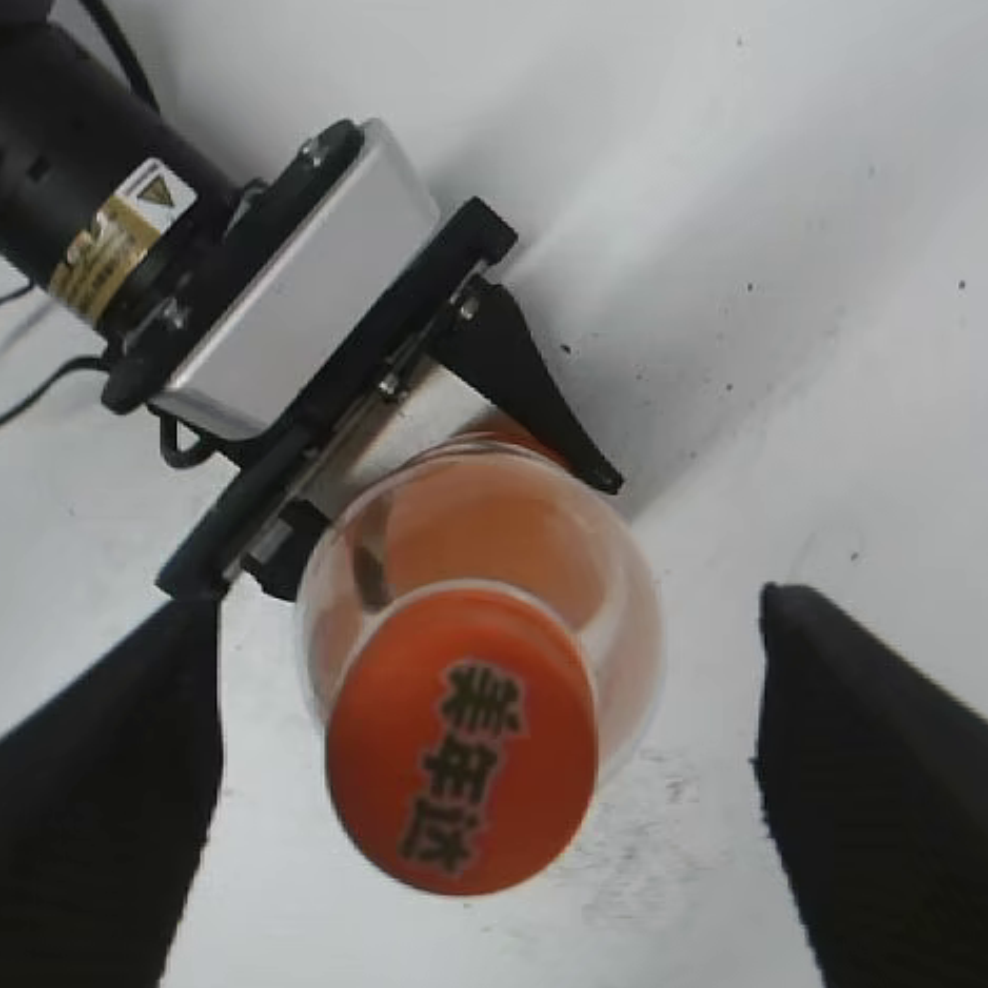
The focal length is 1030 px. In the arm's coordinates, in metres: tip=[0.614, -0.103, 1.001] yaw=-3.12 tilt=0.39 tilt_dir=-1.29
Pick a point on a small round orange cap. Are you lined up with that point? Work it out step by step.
Small round orange cap: at (460, 767)
Going straight down, the gripper lands at: (492, 676)
Gap right in the image ≈ -0.002 m
Gap up in the image ≈ -0.005 m
Image right, in the arm's axes = (cos(yaw), sin(yaw)) = (cos(-3.12), sin(-3.12)) = (-1.000, -0.022)
Image up, in the arm's axes = (-sin(yaw), cos(yaw)) = (0.022, -1.000)
Move = gap right * image right + gap up * image up = -0.002 * (-1.000, -0.022) + (-0.005) * (0.022, -1.000) = (0.002, 0.005) m
New position = tip + move = (0.614, -0.103) + (0.002, 0.005) = (0.616, -0.098) m
Length of the move = sqrt(0.002^2 + 0.005^2) = 0.005 m
Lined up (within 0.02 m)? 0.005 < 0.02, so yes
